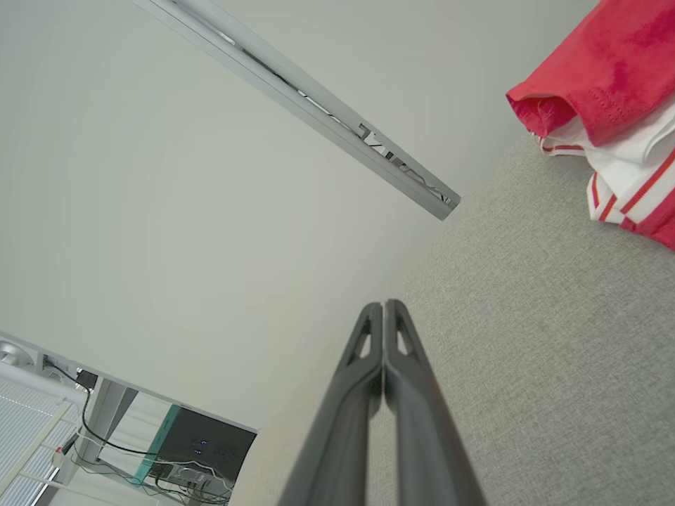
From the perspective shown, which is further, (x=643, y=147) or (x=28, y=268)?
(x=28, y=268)

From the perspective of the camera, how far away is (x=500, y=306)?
0.820 feet

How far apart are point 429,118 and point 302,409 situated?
0.57 metres

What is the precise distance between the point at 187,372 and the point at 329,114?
0.85m

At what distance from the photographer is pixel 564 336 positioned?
18.9 centimetres

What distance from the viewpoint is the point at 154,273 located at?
2.992 ft

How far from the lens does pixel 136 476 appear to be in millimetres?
1617

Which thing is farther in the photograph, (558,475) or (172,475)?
(172,475)

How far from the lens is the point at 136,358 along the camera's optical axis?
3.496 feet

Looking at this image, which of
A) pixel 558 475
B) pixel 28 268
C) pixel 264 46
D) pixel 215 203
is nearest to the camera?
pixel 558 475

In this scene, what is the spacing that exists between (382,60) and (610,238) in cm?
55.5

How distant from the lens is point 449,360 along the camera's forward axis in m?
0.27

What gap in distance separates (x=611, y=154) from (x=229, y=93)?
66.5 cm

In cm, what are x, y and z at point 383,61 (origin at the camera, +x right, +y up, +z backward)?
(8.2, 34.0, -63.6)

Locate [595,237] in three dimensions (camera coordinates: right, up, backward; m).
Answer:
(0.168, 0.011, -0.208)

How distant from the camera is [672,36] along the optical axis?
0.16 metres

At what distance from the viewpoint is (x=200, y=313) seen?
961 mm

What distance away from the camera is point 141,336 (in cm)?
102.1

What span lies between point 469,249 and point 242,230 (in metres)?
0.60

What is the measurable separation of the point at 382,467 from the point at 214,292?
745 mm

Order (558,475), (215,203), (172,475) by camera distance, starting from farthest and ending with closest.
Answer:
1. (172,475)
2. (215,203)
3. (558,475)

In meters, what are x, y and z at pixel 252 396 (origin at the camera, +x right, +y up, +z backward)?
(-0.273, -0.458, -1.112)

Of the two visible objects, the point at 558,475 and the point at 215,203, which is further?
the point at 215,203
